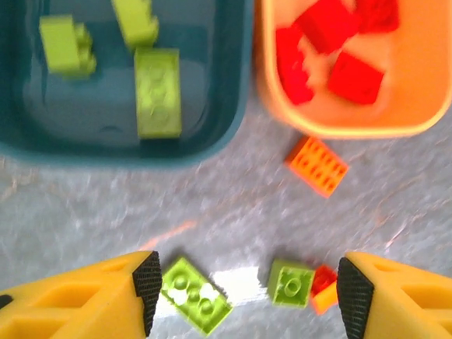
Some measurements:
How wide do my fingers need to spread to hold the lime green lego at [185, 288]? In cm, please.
The span of the lime green lego at [185, 288] from edge to edge is 3.2 cm.
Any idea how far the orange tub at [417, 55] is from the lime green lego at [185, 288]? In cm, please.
Between the orange tub at [417, 55] and the lime green lego at [185, 288], the distance is 28.5 cm.
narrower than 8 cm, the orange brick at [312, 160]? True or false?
true
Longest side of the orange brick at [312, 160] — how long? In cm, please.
The length of the orange brick at [312, 160] is about 5.0 cm.
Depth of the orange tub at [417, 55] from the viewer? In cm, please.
The image puts the orange tub at [417, 55] at a depth of 27.4 cm.
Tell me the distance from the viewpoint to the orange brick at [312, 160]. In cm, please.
The orange brick at [312, 160] appears at a camera distance of 26.5 cm.
